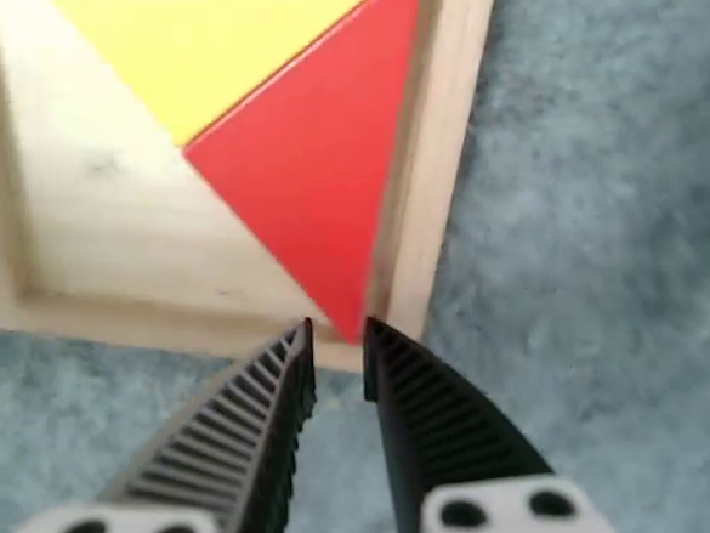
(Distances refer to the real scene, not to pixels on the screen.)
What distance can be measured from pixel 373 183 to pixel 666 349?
107 millimetres

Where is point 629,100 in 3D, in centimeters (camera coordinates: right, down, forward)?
(6.6, -4.0, 13.1)

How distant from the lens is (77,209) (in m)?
0.145

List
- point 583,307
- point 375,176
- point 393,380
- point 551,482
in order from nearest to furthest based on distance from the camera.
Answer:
point 551,482, point 393,380, point 375,176, point 583,307

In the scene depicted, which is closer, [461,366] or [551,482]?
[551,482]

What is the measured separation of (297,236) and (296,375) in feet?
0.128

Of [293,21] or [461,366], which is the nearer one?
[293,21]

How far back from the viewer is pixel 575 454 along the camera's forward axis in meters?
0.186

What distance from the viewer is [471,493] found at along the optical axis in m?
0.074

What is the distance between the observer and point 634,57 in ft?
0.415

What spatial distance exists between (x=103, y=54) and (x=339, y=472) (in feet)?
0.483

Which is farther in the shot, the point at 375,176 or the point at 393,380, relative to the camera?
the point at 375,176

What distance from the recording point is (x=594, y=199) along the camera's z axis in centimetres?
14.3

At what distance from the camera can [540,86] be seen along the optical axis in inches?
5.13

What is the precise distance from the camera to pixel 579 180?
0.141m

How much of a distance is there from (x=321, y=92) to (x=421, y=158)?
0.029 metres

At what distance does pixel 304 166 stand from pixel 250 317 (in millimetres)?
53

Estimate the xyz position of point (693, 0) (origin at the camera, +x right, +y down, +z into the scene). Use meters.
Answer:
(0.076, -0.060, 0.121)

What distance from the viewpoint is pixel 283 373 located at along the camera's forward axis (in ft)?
0.351

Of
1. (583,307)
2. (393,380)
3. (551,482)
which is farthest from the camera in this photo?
(583,307)

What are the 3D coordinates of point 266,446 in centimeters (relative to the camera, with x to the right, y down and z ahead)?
(-1.4, 2.9, 9.0)

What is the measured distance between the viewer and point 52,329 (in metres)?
0.161
